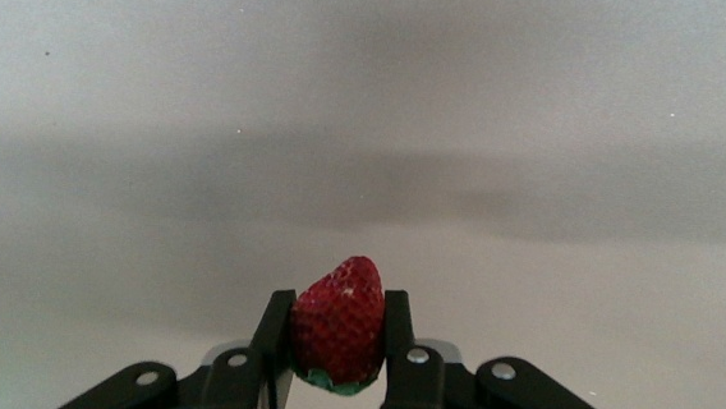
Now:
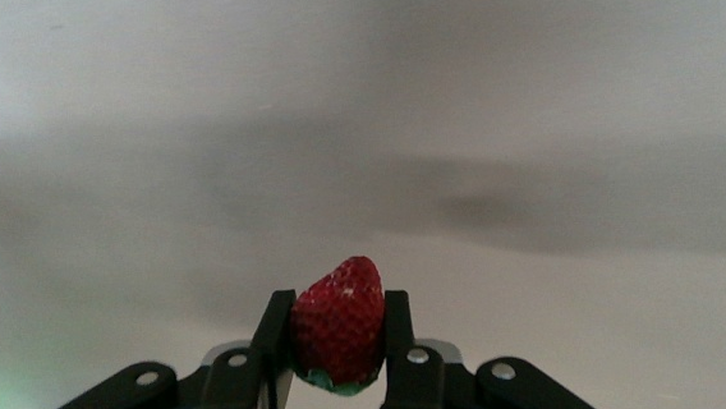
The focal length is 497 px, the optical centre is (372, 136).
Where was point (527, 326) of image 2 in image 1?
[462, 333]
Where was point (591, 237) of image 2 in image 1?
[513, 252]
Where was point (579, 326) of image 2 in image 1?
[507, 332]
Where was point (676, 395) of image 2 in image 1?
[590, 393]
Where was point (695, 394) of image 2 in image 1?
[605, 391]
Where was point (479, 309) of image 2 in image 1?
[420, 318]
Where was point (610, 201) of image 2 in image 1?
[528, 220]
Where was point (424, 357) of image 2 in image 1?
on the gripper
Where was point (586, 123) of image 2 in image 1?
[506, 153]
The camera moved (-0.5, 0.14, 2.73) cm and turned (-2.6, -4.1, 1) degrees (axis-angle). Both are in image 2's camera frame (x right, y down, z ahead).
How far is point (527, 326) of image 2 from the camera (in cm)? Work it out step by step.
In image 1: (462, 333)
Lens distortion: small
Corrected for the turn = (462, 333) rotated by (2.6, 4.1, -1) degrees = (501, 308)
Disparity in x = 501 − 527 = -26 px
Pixels from centre = 501 − 372 = 129 px
Depth = (focal length × move right − pixels from centre × move ahead) / disparity = (497 × (-0.5) − 129 × 2.73) / (-26) = (-248.5 − 352.17) / (-26) = -600.67 / (-26) = 23.1 cm
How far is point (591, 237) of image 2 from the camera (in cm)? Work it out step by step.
In image 1: (513, 252)
Lens distortion: small
Corrected for the turn = (513, 252) rotated by (2.6, 4.1, -1) degrees = (553, 228)
Disparity in x = 553 − 591 = -38 px
Pixels from centre = 553 − 372 = 181 px
Depth = (focal length × move right − pixels from centre × move ahead) / disparity = (497 × (-0.5) − 181 × 2.73) / (-38) = (-248.5 − 494.13) / (-38) = -742.63 / (-38) = 19.5 cm
